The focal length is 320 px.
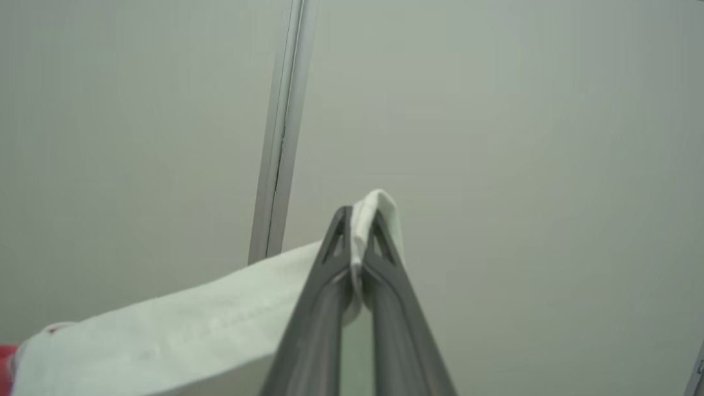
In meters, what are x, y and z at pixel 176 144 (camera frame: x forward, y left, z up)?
(0.689, 0.380, 0.117)

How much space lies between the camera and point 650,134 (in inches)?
26.52

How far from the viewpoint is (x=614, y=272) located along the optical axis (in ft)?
2.279

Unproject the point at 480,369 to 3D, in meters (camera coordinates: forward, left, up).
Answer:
(0.713, -0.298, -0.397)

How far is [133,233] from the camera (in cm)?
70.1

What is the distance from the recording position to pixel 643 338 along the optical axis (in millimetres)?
703

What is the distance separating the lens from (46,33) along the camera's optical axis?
671 millimetres

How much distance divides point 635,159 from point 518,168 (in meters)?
0.278

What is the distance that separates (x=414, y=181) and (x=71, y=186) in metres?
0.757

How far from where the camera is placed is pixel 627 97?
67.0cm

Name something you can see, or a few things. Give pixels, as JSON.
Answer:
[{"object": "garment", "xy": [163, 344]}]

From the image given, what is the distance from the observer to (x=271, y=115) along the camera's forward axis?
683 mm

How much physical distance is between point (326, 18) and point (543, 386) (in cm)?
97.3

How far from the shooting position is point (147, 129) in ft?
2.253

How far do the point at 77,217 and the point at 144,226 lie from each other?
0.153 metres
